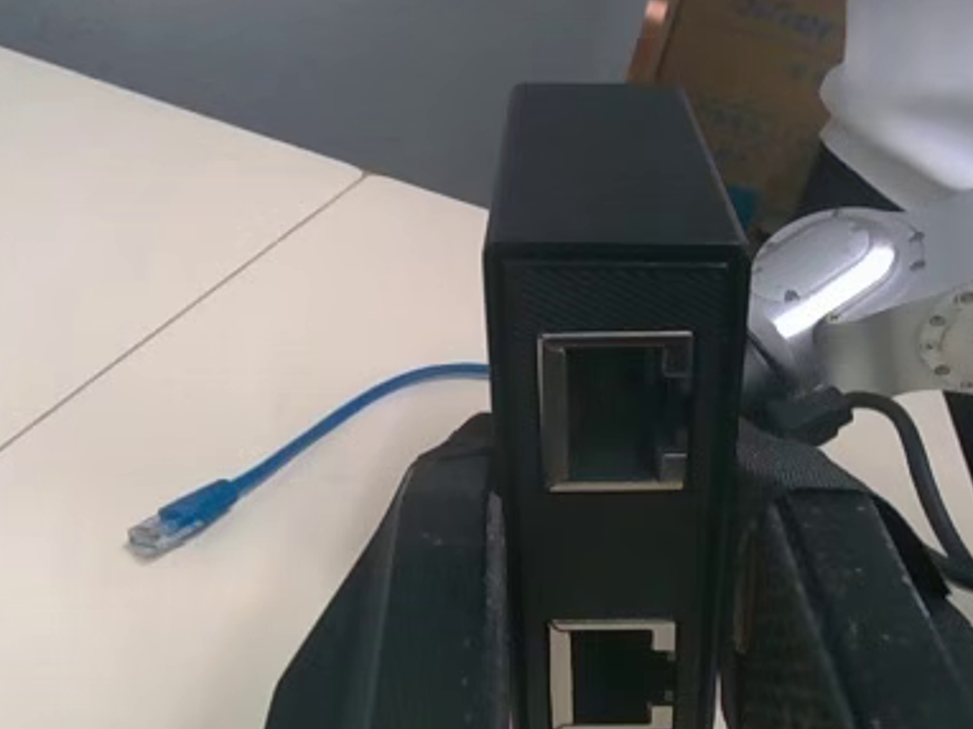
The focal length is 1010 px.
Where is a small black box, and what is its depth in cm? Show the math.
Pixel: (615, 256)
Edges: (497, 432), (734, 432)
Size in pixels = 734 - 497 = 237 px
Real size: about 1.9 cm
Depth = focal length * real size / size in pixels = 1010 * 1.9 / 237 = 8.1 cm
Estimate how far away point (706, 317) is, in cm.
7.5
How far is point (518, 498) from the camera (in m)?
0.081
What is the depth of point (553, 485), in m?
0.081
